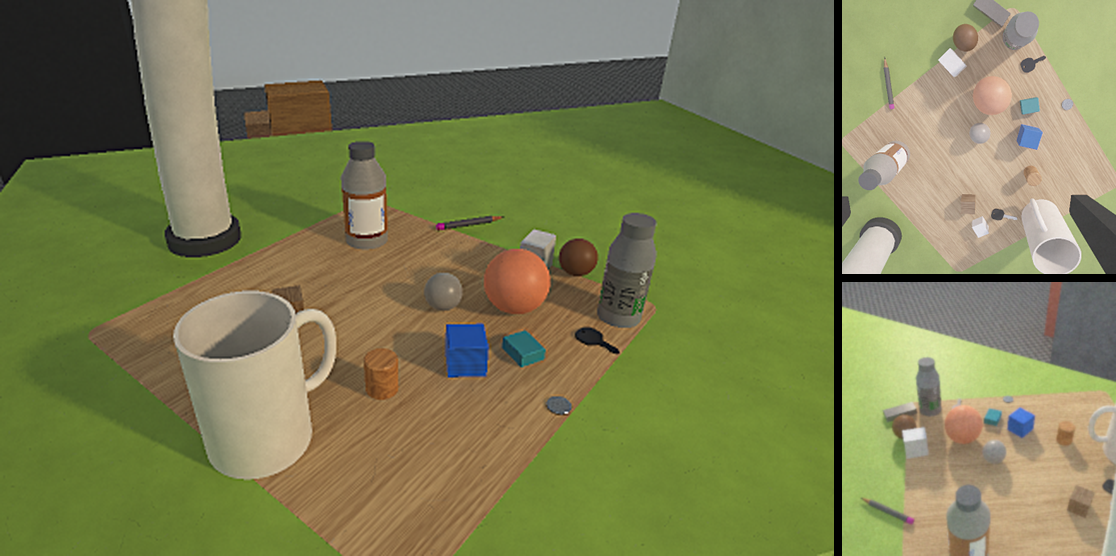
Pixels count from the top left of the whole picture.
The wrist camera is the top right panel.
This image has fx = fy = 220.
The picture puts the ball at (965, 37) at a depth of 35cm.
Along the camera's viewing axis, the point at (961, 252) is 53cm out.
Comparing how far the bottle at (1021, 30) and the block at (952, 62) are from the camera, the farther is the block.
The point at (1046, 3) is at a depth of 38cm.
